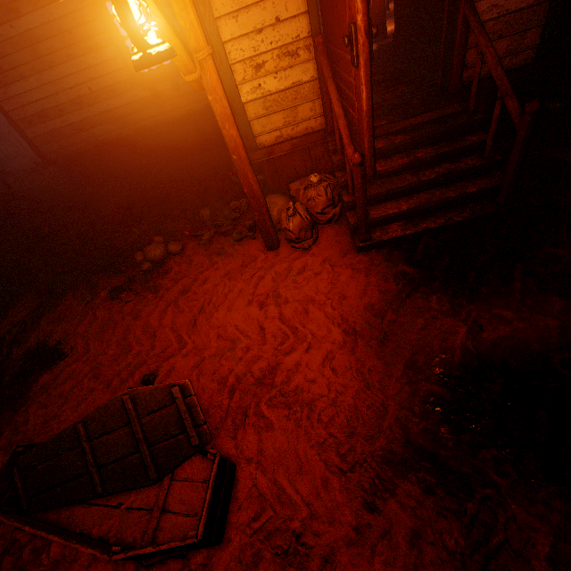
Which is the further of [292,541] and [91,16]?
[91,16]

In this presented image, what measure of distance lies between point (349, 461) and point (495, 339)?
1.58 meters

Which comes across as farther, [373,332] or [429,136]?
[429,136]

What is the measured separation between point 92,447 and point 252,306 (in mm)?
1917

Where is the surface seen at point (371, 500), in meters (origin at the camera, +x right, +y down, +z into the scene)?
(0.58, 1.44, 1.91)

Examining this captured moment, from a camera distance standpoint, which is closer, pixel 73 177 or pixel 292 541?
pixel 292 541

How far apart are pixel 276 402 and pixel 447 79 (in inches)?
177

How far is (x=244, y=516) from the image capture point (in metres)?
2.03

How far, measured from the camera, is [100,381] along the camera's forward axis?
3.25 meters

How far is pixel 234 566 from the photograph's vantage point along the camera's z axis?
6.08ft

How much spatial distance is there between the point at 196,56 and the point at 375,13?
714 centimetres

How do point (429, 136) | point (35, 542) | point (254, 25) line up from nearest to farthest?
point (35, 542) < point (254, 25) < point (429, 136)

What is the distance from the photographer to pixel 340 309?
3049mm

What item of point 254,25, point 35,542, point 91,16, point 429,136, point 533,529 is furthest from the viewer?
point 91,16

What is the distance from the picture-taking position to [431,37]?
583cm

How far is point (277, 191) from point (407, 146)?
2.06 meters

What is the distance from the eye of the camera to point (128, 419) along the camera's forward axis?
220 centimetres

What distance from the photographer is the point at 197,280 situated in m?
4.03

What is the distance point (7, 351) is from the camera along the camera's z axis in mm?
4086

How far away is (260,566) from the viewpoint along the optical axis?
1.82m

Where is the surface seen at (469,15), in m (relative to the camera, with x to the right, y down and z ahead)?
(1.99, -2.91, 3.08)

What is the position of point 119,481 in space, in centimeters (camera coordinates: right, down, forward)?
(-127, 151, 220)

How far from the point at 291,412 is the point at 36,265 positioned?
19.9 ft
